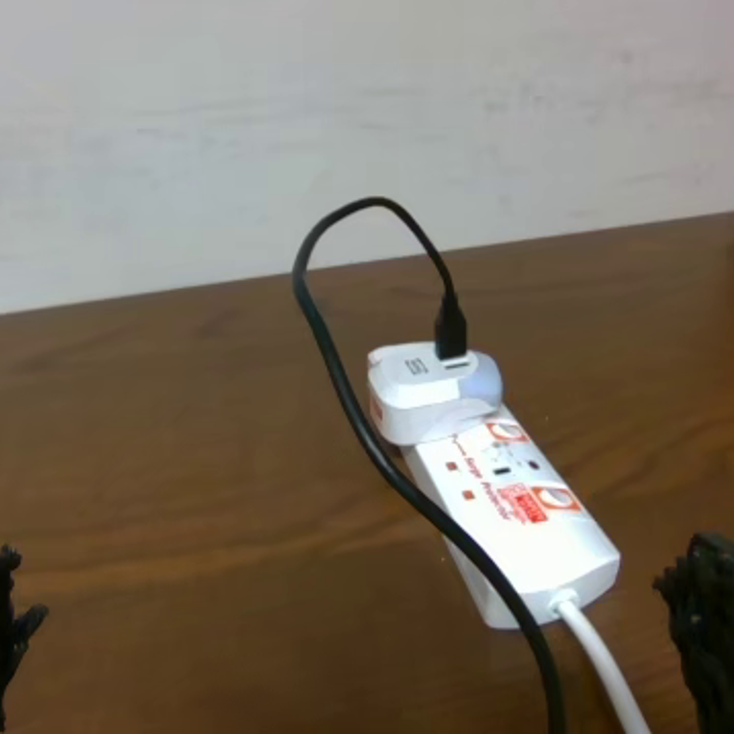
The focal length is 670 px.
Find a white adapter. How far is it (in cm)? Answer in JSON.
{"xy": [436, 395], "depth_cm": 33.8}
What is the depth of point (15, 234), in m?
0.56
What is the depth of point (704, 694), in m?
0.09
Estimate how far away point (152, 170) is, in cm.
55.7
